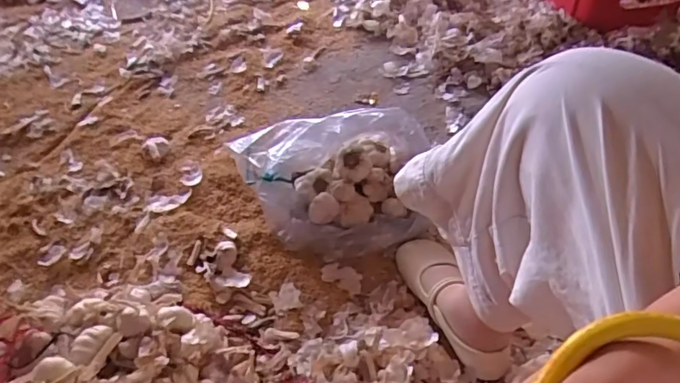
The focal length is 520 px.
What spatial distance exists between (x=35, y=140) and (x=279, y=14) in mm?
660

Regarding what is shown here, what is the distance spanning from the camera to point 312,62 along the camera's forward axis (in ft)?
4.120

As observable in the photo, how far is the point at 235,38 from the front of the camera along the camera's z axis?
132.0 cm

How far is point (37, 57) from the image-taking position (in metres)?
1.297

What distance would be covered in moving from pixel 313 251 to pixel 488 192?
0.440m

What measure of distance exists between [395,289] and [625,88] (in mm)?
528

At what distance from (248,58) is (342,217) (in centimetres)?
56.4

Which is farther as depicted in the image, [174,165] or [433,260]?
[174,165]

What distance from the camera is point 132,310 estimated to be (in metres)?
0.695

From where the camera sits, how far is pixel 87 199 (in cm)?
100.1

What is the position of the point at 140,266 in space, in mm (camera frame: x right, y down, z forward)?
(-325, 123, 851)

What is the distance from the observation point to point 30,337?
2.220ft

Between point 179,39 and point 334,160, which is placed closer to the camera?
point 334,160

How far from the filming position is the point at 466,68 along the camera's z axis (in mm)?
1143

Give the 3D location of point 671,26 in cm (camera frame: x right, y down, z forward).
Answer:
(66.4, -33.1, 104.6)

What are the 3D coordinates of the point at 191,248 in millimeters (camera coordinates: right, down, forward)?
(-251, 96, 887)

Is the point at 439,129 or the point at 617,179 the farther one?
the point at 439,129

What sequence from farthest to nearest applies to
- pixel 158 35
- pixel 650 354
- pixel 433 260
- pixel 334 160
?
pixel 158 35, pixel 334 160, pixel 433 260, pixel 650 354

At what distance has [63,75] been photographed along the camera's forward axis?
1.228 metres

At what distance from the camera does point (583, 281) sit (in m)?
0.380

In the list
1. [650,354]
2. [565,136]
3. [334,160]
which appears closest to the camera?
[650,354]

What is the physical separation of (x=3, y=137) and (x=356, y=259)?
82.3 centimetres

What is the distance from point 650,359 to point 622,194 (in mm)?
168
